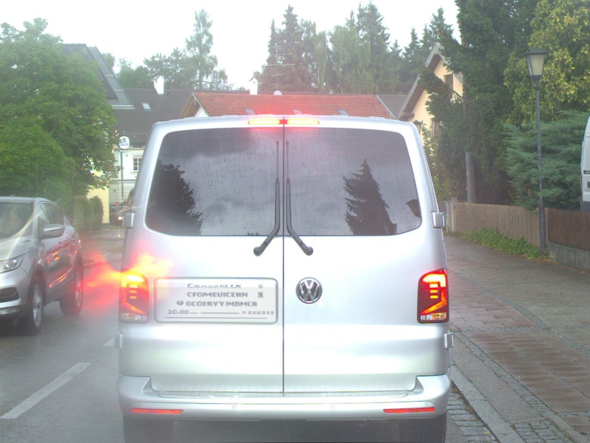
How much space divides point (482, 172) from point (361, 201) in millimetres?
33553

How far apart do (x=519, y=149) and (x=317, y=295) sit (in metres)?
21.3

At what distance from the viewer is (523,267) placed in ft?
79.2

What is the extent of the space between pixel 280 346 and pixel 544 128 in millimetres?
22536

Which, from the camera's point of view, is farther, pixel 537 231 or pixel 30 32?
pixel 30 32

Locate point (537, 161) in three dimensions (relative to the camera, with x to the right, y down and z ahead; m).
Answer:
(5.16, -1.26, 26.78)

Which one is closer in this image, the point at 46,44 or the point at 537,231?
the point at 537,231

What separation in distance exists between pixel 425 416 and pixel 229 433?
7.01 feet

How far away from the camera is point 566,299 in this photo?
17.1 meters

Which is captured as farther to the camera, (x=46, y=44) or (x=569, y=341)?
(x=46, y=44)

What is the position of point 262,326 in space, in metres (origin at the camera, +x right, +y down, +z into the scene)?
(-0.17, 0.54, 6.58)

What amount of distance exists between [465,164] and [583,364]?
2949 cm

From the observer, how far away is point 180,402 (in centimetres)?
652

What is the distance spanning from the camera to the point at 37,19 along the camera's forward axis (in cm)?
5341

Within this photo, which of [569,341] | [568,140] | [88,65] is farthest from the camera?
[88,65]

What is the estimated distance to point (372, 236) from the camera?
655 cm

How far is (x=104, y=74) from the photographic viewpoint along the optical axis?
53.7 meters

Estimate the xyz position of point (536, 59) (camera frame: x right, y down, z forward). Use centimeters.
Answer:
(562, -374, 2933)

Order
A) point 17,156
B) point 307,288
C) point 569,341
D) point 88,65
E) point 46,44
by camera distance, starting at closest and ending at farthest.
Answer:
point 307,288 → point 569,341 → point 17,156 → point 46,44 → point 88,65

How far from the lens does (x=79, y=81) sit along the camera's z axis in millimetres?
53613

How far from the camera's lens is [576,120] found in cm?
2713

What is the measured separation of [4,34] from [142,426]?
48.9m

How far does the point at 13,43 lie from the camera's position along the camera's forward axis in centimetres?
5268
